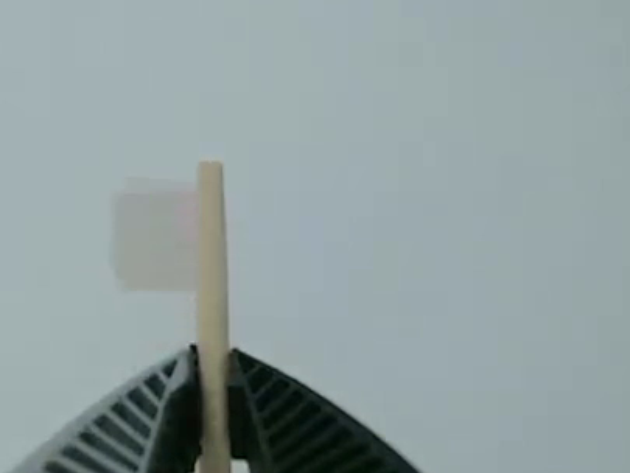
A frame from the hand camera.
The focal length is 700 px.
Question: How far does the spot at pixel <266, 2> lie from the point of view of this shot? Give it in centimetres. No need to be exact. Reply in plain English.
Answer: From the viewpoint of this photo, the spot at pixel <266, 2> is 39 cm away.

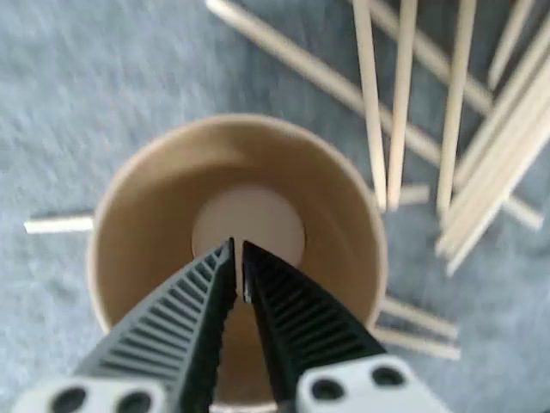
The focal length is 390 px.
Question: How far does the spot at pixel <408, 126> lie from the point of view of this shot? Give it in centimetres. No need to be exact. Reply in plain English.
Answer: From the viewpoint of this photo, the spot at pixel <408, 126> is 17 cm away.

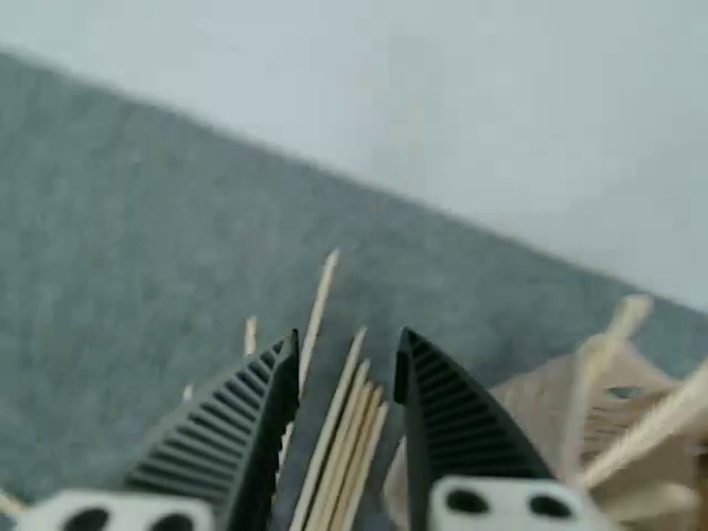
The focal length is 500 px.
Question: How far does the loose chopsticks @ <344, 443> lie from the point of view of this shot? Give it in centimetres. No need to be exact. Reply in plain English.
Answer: From the viewpoint of this photo, the loose chopsticks @ <344, 443> is 30 cm away.

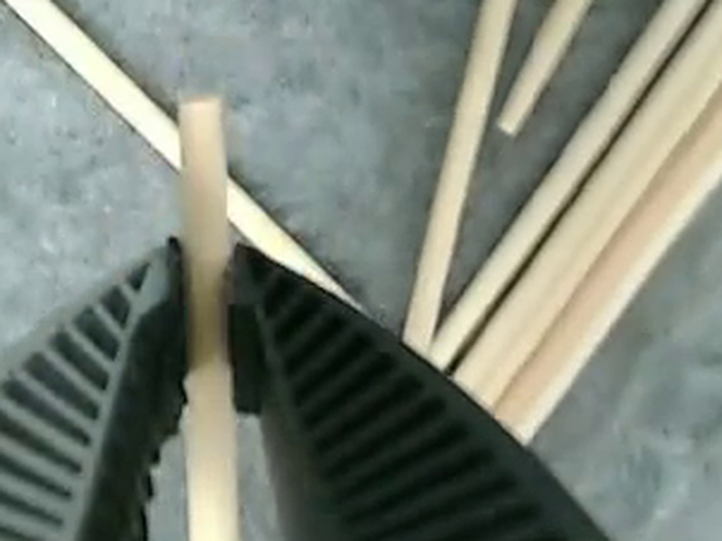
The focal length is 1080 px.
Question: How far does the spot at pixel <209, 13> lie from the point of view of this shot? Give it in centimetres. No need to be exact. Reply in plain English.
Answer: From the viewpoint of this photo, the spot at pixel <209, 13> is 20 cm away.

